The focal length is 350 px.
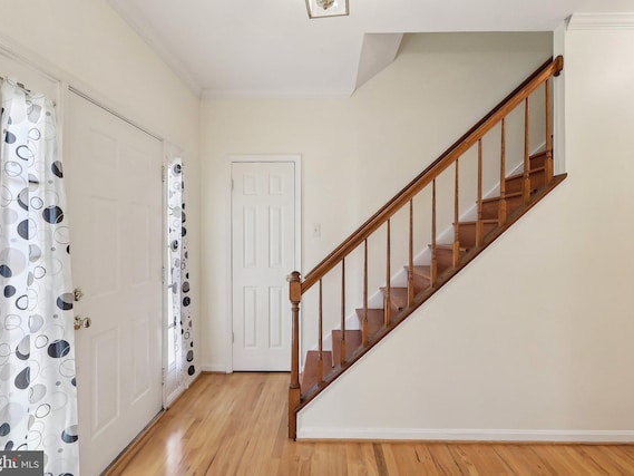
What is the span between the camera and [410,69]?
10.1 feet

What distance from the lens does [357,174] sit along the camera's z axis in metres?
3.16

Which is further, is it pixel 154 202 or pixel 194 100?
pixel 194 100

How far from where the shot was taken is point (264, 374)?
3.25m

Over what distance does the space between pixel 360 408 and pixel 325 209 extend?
1.71 m

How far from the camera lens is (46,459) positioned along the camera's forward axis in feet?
4.64

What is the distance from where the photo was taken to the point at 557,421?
213 cm

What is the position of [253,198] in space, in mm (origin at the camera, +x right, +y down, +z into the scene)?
(-593, -365, 3280)

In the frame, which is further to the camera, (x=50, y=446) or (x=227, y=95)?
(x=227, y=95)

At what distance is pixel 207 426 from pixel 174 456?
0.33m

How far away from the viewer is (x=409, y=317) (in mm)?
2149

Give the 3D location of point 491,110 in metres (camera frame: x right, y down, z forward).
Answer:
(1.51, -1.10, 3.00)

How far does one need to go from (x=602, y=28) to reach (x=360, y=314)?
2491mm

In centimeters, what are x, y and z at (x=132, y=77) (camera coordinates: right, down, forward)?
(-112, -97, 214)

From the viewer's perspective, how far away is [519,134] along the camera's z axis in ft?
9.89

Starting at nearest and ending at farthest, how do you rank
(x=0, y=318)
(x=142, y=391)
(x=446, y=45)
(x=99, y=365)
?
(x=0, y=318) < (x=99, y=365) < (x=142, y=391) < (x=446, y=45)

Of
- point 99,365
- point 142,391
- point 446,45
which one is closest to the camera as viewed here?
point 99,365

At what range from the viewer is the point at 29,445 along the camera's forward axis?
136cm

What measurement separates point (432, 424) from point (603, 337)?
1.18 metres

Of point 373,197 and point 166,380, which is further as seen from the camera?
point 373,197

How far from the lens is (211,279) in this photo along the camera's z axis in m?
3.31

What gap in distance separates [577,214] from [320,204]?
1931 millimetres

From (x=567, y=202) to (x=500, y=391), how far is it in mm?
1239
